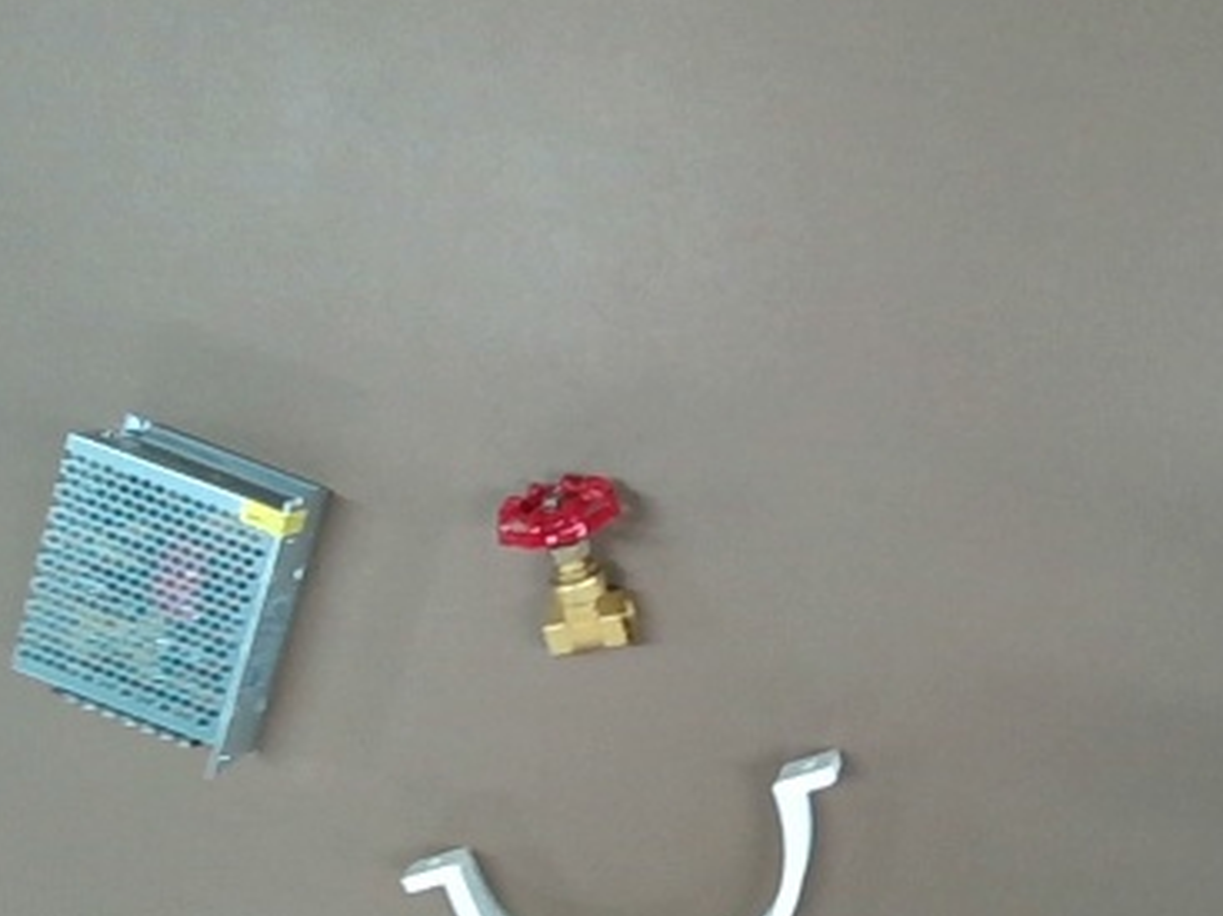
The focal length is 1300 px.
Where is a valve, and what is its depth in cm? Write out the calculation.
Position in the image: (554, 514)
Opposite edges: (554, 483), (577, 651)
Apparent size = sqrt((577 - 554)^2 + (651 - 483)^2) = 170 px
True size ≈ 7.2 cm
Distance = focal length * true size / apparent size = 1300 * 7.2 / 170 = 55.1 cm
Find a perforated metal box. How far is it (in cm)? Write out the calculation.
Position in the image: (178, 544)
Opposite edges: (124, 721), (205, 443)
Apparent size = sqrt((205 - 124)^2 + (721 - 443)^2) = 290 px
True size ≈ 12.7 cm
Distance = focal length * true size / apparent size = 1300 * 12.7 / 290 = 56.9 cm
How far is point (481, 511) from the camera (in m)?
0.56
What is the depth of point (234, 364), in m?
0.56
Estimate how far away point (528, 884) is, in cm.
58.6
